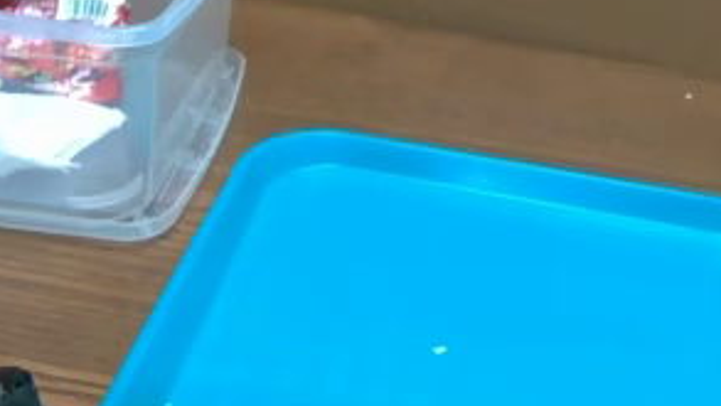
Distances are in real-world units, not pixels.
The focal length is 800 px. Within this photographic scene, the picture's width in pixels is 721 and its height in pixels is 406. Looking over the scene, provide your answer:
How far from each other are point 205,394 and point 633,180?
27.6 cm

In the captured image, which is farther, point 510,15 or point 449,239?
point 510,15

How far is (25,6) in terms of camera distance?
450 mm

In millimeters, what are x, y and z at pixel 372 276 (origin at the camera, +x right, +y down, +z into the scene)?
(6, 33, 365)

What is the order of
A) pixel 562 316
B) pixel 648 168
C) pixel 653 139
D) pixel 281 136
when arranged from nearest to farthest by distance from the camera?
pixel 562 316, pixel 281 136, pixel 648 168, pixel 653 139

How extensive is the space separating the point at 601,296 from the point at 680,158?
16.2cm

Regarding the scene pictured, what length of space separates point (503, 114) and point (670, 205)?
5.10 inches

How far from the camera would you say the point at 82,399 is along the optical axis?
0.30 meters

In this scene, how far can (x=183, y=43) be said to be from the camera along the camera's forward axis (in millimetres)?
351

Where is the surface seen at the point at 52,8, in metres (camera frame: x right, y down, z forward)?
(-0.168, -0.108, 0.447)

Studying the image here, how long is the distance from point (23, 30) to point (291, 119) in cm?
18.2

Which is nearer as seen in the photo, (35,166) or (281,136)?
(35,166)

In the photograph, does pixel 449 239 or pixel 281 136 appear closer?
pixel 449 239

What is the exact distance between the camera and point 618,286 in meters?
0.38

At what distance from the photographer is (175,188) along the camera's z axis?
1.297 ft

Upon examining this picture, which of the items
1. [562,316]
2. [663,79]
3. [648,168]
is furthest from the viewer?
[663,79]

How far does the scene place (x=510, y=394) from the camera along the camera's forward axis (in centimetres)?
31.8

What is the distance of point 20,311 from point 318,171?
158 millimetres

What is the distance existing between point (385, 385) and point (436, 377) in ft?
0.07

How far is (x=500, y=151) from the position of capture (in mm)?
467

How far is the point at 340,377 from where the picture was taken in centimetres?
31.7

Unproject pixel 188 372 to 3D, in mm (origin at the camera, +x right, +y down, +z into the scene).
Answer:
(-64, 63, 312)

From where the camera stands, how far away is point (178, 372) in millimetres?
311
